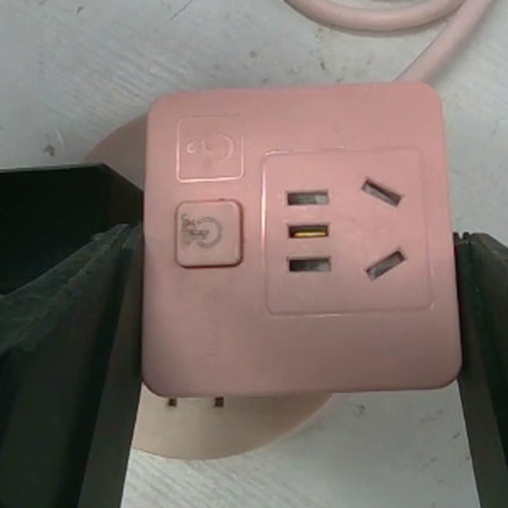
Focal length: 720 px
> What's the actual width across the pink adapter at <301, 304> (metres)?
~0.058 m
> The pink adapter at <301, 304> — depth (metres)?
~0.131 m
